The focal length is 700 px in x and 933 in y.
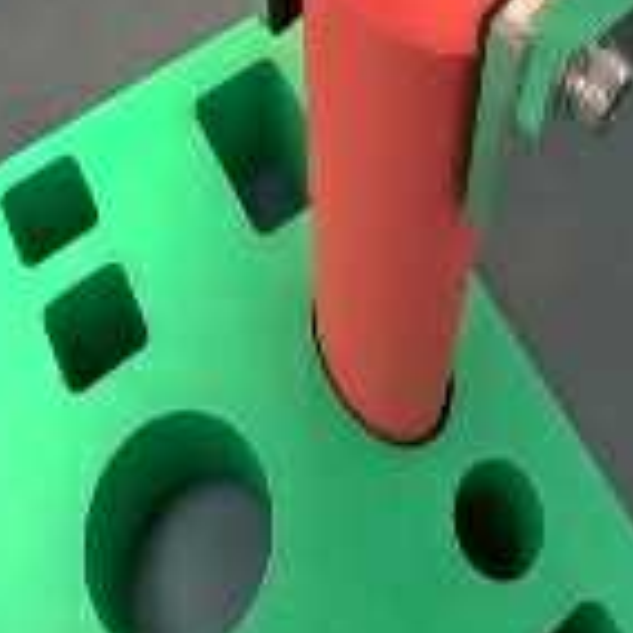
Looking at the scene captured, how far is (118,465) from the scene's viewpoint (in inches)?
8.41

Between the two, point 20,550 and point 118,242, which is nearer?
point 20,550

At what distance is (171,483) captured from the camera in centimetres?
24.7

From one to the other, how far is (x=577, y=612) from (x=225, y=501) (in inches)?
4.69

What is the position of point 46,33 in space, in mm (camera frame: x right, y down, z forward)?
(-129, -102, 331)

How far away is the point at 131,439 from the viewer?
0.213m

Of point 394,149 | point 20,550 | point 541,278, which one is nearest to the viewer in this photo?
point 394,149

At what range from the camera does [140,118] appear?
0.251m

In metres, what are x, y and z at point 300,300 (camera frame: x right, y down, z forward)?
(-0.005, -0.004, 0.226)

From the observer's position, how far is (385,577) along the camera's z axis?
19.7 cm

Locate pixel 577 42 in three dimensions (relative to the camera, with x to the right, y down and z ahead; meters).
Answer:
(0.041, -0.032, 0.105)

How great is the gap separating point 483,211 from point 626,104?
0.224 meters

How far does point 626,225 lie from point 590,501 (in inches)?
4.98

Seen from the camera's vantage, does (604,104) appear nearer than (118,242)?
Yes

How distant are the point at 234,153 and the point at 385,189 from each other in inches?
6.07

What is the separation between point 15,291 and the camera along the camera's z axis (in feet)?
0.745

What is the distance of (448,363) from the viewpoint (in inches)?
7.65

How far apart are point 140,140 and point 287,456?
4.03 inches

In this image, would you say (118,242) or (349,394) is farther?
(118,242)

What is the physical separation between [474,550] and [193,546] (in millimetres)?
97

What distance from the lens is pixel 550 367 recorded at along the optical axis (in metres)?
0.272

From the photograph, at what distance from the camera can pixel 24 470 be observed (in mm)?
207

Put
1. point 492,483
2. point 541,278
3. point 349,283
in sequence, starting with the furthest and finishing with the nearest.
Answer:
point 541,278
point 492,483
point 349,283
